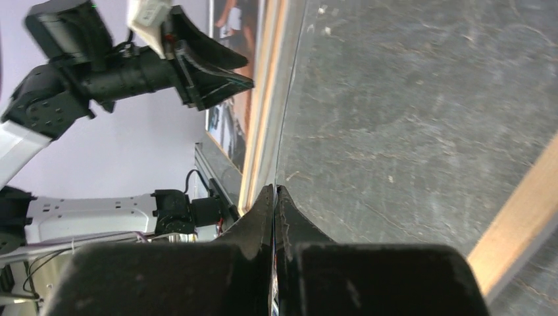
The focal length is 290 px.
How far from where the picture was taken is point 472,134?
169 mm

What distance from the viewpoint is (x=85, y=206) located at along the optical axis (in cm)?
50.0

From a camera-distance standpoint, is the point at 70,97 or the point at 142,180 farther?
the point at 142,180

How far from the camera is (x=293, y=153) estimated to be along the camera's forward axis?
1.166ft

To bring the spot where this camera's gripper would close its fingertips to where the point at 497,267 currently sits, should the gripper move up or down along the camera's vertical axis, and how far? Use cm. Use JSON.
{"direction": "down", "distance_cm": 4.5}

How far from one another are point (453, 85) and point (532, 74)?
39 mm

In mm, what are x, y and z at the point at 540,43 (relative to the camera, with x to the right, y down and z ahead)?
(129, -57, 138)

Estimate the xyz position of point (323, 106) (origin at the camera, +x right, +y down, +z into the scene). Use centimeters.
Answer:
(4.8, -5.5, 29.6)

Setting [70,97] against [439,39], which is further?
[70,97]

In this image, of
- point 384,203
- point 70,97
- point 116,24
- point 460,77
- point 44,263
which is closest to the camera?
point 460,77

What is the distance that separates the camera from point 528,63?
0.468ft

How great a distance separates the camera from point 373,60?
232 mm

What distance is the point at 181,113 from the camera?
83.8 centimetres

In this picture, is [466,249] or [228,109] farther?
[228,109]

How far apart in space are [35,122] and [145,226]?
0.268m

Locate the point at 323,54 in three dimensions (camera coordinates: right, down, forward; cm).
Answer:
(4.7, -10.7, 29.0)

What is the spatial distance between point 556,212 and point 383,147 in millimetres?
110

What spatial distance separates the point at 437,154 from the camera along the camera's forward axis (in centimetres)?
18.8

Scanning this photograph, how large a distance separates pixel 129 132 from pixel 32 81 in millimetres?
476

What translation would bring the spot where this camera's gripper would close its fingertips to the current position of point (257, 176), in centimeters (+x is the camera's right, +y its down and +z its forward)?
(-3.0, 1.0, 29.9)

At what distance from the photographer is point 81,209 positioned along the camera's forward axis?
494 millimetres

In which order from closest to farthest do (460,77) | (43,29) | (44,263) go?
(460,77), (43,29), (44,263)

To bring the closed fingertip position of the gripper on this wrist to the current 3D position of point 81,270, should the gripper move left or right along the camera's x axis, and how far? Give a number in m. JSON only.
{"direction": "left", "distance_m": 0.020}

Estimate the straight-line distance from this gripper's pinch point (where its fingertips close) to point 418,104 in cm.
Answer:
12.5

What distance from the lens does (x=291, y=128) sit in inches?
14.09

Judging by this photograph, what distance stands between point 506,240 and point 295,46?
0.276 metres

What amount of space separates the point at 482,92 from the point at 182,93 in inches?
12.69
